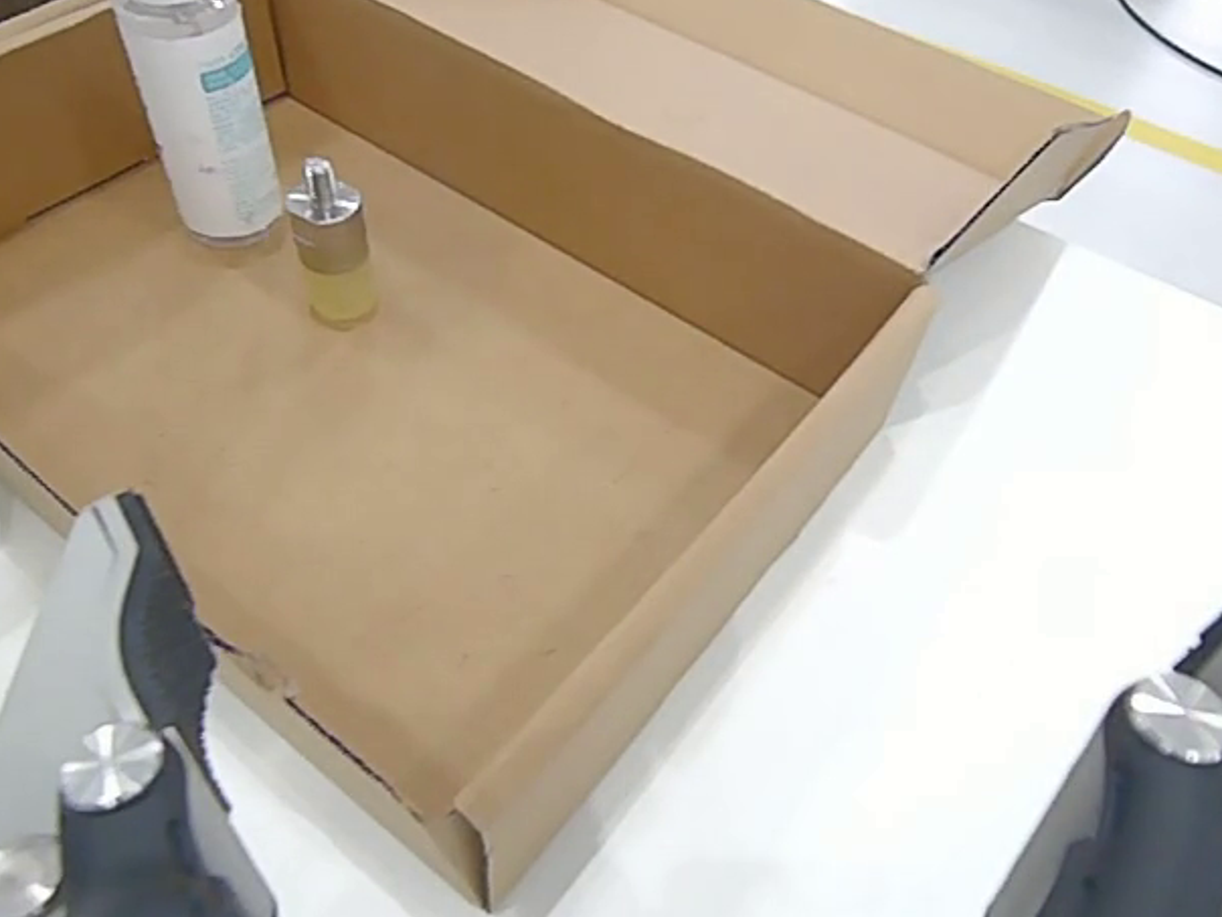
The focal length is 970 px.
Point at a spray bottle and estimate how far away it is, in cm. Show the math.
Location: (201, 94)
Endpoints: (127, 58), (245, 29)
Size in pixels = √((245 - 127)² + (58 - 29)²) = 122 px
Real size ≈ 4.2 cm
Distance from the camera = focal length × real size / size in pixels = 970 × 4.2 / 122 = 33.4 cm
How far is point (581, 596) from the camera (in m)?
0.306
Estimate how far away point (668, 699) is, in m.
0.291
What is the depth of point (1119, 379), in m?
0.399
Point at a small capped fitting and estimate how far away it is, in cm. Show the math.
Location: (338, 258)
Endpoints: (311, 157), (352, 326)
Size in pixels = √((352 - 311)² + (326 - 157)²) = 174 px
Real size ≈ 6.3 cm
Distance from the camera = focal length × real size / size in pixels = 970 × 6.3 / 174 = 35.1 cm
